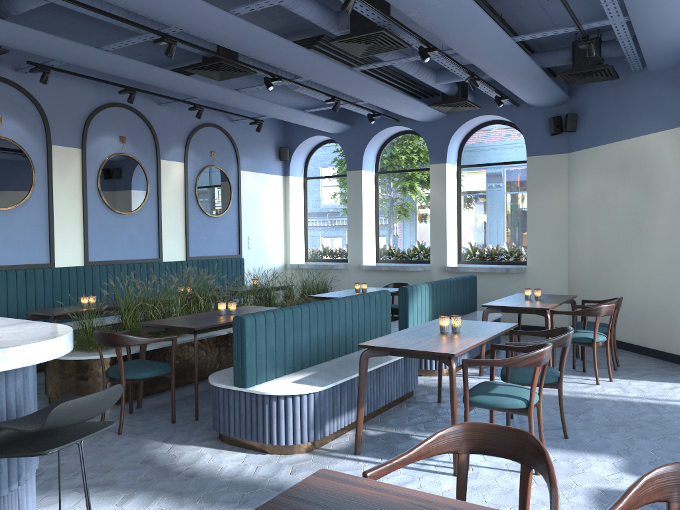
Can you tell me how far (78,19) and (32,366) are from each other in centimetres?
517

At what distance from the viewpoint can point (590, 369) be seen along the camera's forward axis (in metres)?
6.47

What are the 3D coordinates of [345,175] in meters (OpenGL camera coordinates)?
(0.11, 1.51, -11.24)

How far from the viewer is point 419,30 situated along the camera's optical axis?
22.6ft

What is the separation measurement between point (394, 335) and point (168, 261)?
5528 millimetres

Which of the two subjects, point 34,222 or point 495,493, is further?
point 34,222

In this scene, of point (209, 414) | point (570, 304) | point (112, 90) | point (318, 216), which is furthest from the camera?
point (318, 216)

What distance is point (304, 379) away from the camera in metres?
4.30

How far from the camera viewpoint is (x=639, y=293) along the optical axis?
7277 mm

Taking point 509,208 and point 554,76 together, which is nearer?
point 554,76

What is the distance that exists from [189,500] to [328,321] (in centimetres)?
193

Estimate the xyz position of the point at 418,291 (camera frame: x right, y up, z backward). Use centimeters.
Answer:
(85, -40, -644)

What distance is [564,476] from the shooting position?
362cm

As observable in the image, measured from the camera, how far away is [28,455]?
1.99 meters

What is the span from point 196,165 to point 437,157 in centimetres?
393

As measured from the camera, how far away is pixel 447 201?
31.8 ft

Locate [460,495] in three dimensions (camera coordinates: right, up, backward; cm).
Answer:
(44, -88, -215)

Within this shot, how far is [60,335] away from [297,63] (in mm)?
4758

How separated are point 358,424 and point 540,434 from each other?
1197mm

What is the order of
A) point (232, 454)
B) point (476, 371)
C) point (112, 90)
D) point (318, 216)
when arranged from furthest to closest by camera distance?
1. point (318, 216)
2. point (112, 90)
3. point (476, 371)
4. point (232, 454)

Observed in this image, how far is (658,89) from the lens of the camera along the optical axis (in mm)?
6924

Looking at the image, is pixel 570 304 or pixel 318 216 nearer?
pixel 570 304

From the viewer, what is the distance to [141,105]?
8499 mm
